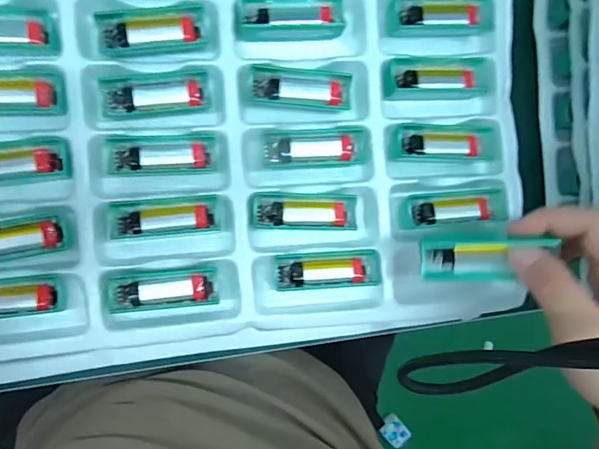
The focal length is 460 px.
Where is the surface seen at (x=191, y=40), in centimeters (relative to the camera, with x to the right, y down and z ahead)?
(-8.2, -13.8, 35.1)

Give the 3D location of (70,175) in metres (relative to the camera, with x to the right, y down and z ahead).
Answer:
(-0.165, -0.035, 0.324)

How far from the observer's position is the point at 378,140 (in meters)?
0.367

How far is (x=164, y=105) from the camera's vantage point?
0.346 m

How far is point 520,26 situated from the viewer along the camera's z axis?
444 mm

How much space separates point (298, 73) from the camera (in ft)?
1.189

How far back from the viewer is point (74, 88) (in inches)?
12.90

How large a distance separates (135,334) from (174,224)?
88mm

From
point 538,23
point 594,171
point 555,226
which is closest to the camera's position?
point 555,226

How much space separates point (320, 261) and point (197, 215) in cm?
10.0

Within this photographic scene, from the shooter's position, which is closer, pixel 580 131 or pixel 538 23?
pixel 580 131

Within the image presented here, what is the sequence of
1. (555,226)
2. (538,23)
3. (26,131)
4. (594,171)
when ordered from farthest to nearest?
1. (538,23)
2. (594,171)
3. (26,131)
4. (555,226)

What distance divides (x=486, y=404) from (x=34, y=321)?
1.267m

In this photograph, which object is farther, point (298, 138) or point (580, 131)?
point (580, 131)

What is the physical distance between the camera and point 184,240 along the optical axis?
1.130 feet

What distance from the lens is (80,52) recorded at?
332 millimetres

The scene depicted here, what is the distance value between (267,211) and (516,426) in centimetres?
119.1

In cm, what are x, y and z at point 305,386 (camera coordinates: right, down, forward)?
(0.5, 14.3, 39.6)

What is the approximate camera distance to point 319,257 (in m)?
0.354

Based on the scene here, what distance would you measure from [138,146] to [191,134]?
40mm

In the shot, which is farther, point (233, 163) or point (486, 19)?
point (486, 19)

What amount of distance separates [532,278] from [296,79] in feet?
0.718

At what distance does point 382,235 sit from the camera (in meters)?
0.361
